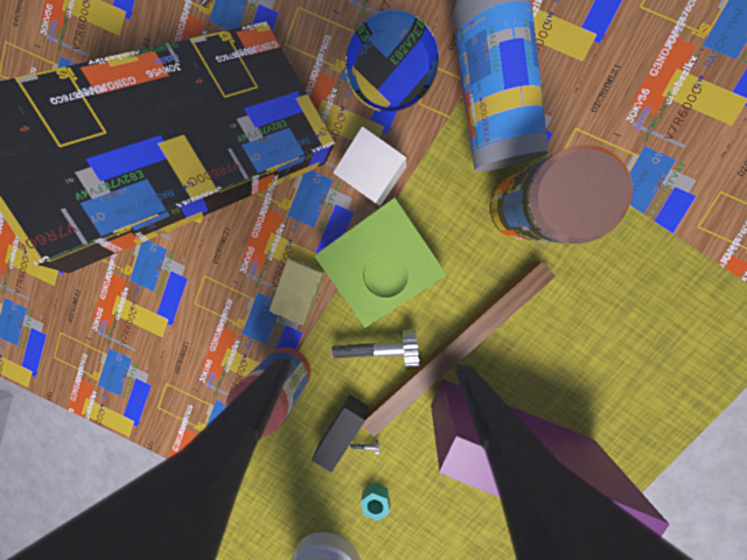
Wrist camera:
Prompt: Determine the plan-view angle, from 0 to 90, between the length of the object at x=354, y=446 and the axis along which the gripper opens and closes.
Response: 5 deg.

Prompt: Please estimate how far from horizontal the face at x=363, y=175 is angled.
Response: 0 deg.

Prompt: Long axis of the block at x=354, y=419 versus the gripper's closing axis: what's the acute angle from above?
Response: 61 deg.

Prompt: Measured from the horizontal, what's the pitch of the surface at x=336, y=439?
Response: 0 deg.

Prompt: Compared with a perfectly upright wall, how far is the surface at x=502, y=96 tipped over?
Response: 74 deg.

